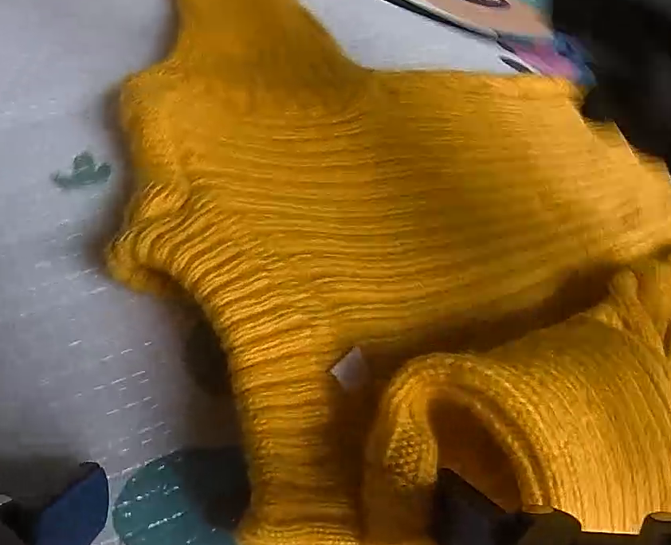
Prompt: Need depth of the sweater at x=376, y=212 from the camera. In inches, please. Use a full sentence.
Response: Seen from the camera, the sweater at x=376, y=212 lies at a depth of 8.9 inches.

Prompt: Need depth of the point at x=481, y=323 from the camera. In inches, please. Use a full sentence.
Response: Seen from the camera, the point at x=481, y=323 lies at a depth of 8.1 inches.

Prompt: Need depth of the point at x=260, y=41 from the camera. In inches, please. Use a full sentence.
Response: Seen from the camera, the point at x=260, y=41 lies at a depth of 11.3 inches.

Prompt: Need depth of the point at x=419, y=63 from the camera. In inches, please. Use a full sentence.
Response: Seen from the camera, the point at x=419, y=63 lies at a depth of 15.7 inches.

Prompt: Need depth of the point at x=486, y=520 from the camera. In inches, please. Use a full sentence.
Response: Seen from the camera, the point at x=486, y=520 lies at a depth of 4.0 inches.

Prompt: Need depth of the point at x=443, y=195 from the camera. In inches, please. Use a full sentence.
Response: Seen from the camera, the point at x=443, y=195 lies at a depth of 9.7 inches.

